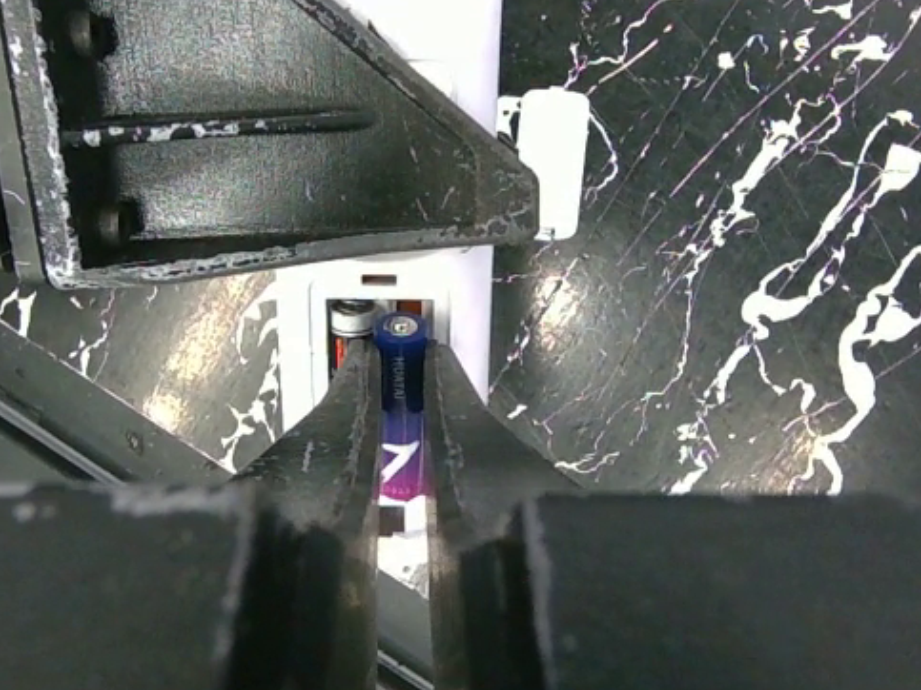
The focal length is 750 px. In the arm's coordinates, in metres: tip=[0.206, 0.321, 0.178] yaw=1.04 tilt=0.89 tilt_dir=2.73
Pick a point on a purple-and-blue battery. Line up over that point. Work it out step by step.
Purple-and-blue battery: at (401, 332)
Spot straight below the gripper: (406, 366)
Gap right in the image ≈ 0.000 m
Gap up in the image ≈ 0.007 m
Image right, in the arm's axes = (cos(yaw), sin(yaw)) = (cos(1.04), sin(1.04)) = (0.506, 0.862)
Image up, in the arm's axes = (-sin(yaw), cos(yaw)) = (-0.862, 0.506)
Move = gap right · image right + gap up · image up = 0.000 · (0.506, 0.862) + 0.007 · (-0.862, 0.506) = (-0.006, 0.004) m
Target = tip + move = (0.206, 0.321) + (-0.006, 0.004) = (0.200, 0.325) m
Length of the move = √((-0.006)² + 0.004²) = 0.007 m
Lined up already (within 0.02 m)? 0.007 < 0.02, so yes
